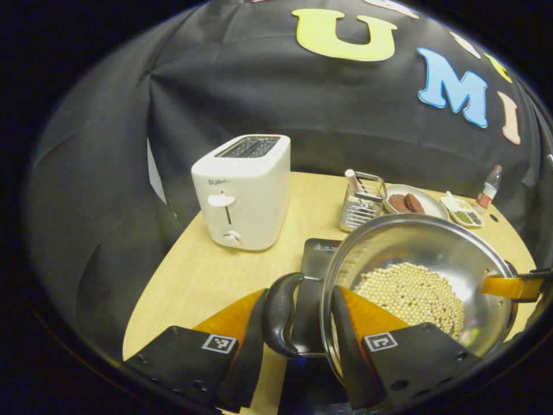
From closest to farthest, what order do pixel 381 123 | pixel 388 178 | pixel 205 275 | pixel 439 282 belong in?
pixel 439 282, pixel 205 275, pixel 381 123, pixel 388 178

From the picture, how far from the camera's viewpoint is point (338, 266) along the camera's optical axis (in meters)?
0.153

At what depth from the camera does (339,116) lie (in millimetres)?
492

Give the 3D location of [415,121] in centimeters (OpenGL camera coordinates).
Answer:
(45.7, 33.9, -42.4)

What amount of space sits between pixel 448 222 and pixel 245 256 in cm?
36.4

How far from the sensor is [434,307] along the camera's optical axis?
13.2 centimetres

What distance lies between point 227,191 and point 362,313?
0.239 meters

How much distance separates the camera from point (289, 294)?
117 mm

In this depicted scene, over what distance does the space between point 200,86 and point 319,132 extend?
0.446 metres

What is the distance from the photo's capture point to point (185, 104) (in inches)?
18.66

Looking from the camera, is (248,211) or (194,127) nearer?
(248,211)

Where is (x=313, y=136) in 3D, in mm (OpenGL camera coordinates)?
(113, 264, -549)

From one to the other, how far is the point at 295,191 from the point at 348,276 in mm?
376

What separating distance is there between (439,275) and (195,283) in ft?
1.327

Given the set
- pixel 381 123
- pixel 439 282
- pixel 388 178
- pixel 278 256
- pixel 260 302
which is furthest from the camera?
pixel 388 178

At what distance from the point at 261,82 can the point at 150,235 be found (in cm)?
67.4

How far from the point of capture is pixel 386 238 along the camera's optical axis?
209 millimetres

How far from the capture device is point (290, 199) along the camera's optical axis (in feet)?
1.625

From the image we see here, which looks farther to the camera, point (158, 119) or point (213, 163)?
point (158, 119)

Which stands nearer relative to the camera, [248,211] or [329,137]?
[248,211]

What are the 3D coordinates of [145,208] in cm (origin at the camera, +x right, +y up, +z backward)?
(-44.9, -0.2, -51.1)

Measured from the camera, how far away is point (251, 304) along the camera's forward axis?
0.113 m

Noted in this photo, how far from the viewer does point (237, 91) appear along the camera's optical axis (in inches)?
18.33
